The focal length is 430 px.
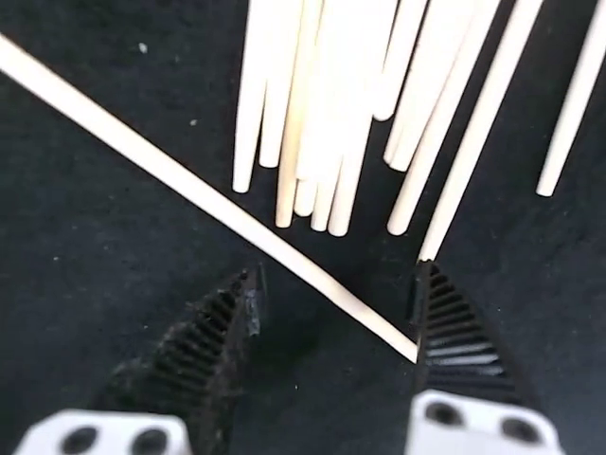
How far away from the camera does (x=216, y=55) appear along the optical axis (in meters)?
0.10

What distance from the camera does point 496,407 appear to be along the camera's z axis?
7.5 centimetres

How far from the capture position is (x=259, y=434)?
16.5 centimetres

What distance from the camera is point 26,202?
0.337 feet

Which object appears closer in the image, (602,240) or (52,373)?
(52,373)

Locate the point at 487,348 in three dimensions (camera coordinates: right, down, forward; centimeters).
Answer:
(4.0, 2.7, 9.2)

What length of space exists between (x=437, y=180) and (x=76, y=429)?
0.361 ft

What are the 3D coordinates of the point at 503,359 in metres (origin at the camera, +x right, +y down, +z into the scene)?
(0.042, 0.028, 0.089)

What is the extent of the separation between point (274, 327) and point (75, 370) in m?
0.06

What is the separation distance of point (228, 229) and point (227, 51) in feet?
0.15

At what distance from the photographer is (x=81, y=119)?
97mm

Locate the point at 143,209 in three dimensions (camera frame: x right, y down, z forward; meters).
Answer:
(-0.040, -0.003, 0.111)

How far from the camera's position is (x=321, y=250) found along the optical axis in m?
0.13

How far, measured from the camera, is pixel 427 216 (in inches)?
5.38

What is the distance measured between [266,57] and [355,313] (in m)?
0.09

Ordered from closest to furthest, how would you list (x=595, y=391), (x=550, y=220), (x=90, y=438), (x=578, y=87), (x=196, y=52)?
(x=90, y=438) < (x=196, y=52) < (x=578, y=87) < (x=550, y=220) < (x=595, y=391)

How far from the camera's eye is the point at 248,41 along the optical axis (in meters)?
0.10

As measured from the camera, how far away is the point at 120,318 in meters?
0.12

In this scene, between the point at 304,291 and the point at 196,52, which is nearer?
the point at 196,52

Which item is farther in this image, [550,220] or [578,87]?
[550,220]

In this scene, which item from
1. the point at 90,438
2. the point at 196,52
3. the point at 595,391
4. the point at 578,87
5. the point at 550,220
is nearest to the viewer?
the point at 90,438

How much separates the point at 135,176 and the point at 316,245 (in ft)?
0.18
